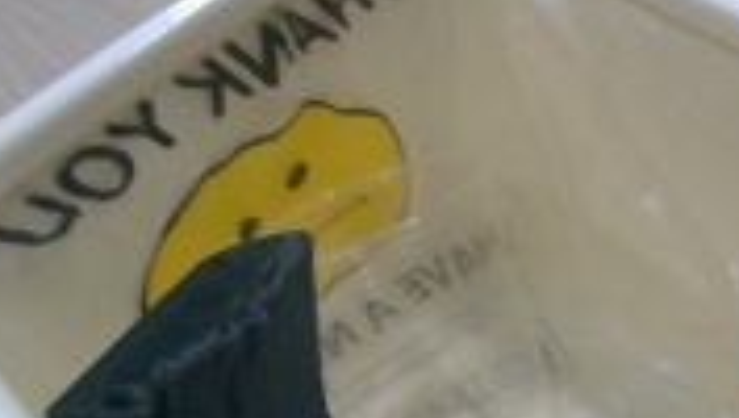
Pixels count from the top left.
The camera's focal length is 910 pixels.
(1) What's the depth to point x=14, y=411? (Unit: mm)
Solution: It's about 153mm away.
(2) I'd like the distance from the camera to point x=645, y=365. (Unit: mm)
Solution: Its depth is about 284mm.
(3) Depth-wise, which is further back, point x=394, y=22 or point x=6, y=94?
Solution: I think point x=6, y=94.
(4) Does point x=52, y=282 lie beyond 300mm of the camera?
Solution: no
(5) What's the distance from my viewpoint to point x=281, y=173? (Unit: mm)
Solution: I'd say 250mm.
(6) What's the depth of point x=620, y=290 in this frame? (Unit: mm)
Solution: 277mm from the camera.
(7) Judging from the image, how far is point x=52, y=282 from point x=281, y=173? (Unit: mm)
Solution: roughly 63mm
